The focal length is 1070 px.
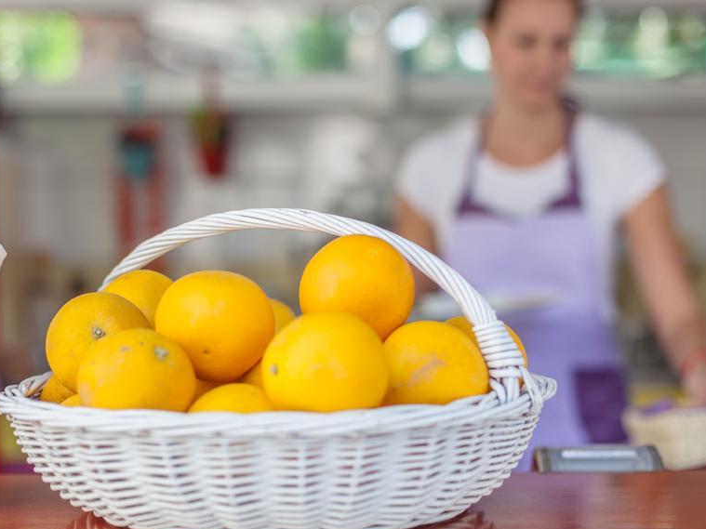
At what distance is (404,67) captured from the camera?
13.9 ft

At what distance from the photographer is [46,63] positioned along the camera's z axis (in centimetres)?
428

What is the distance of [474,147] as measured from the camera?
2477mm

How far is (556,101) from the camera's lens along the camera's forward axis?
7.82ft

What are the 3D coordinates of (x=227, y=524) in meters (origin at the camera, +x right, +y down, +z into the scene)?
(-0.10, 0.21, 0.86)

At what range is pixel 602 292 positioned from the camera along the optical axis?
243 centimetres

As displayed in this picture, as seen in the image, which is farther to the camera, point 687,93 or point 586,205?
point 687,93

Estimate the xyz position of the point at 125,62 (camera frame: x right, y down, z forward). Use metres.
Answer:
(-0.90, -0.80, 4.21)

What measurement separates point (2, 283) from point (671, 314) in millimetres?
2865

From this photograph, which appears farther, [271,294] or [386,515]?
[271,294]

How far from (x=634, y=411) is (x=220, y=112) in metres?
2.43

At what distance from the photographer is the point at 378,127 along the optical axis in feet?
15.1

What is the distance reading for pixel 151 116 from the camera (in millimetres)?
4544

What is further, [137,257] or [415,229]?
[415,229]

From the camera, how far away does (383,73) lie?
13.4 feet

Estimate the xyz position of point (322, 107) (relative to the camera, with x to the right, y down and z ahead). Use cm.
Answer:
(-12, -62, 422)

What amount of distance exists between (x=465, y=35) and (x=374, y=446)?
366 centimetres

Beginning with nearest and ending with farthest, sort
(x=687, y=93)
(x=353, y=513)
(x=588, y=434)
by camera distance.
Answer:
(x=353, y=513) < (x=588, y=434) < (x=687, y=93)

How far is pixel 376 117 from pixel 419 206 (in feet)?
6.83

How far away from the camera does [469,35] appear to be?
4.30 metres

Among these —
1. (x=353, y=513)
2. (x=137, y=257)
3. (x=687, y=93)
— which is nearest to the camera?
(x=353, y=513)

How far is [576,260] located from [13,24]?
279 centimetres

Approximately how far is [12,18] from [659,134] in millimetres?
2724
